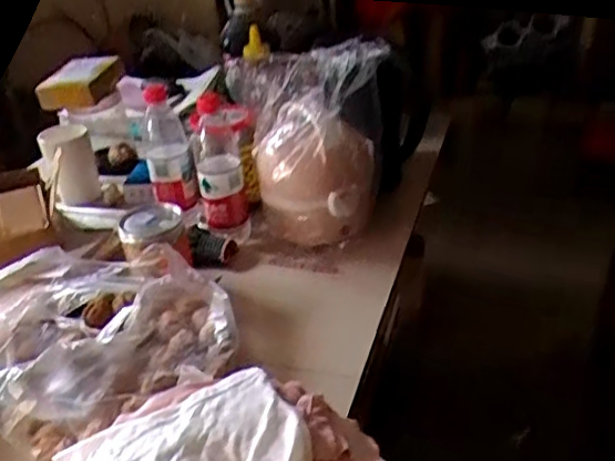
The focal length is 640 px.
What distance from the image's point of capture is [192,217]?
3.216 ft

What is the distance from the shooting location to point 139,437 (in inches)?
21.44

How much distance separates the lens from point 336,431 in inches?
22.37

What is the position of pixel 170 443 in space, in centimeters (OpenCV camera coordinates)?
(-11.4, 17.8, 52.9)

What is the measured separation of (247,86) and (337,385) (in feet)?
1.348

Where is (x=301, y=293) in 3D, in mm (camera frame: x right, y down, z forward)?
(-7, 80, 817)

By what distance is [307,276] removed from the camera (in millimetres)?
829

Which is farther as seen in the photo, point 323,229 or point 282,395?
point 323,229

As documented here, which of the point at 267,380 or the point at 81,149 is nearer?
the point at 267,380

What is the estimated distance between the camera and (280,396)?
57.7cm

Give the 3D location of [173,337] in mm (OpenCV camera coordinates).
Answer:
(-151, 121, 716)

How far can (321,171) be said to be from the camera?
0.844 m

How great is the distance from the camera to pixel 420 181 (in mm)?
1118

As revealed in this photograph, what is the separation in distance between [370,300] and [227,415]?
0.305 m

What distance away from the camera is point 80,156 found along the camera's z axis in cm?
102.8

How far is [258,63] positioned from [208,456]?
0.511 m

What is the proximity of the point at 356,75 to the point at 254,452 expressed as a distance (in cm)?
48.6

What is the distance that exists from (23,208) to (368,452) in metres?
0.560

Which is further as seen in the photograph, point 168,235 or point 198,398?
point 168,235

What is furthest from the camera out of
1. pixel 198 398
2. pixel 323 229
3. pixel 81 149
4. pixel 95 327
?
pixel 81 149

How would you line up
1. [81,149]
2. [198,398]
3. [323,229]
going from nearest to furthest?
[198,398] < [323,229] < [81,149]

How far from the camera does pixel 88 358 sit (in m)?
0.647

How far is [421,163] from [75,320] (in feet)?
2.013
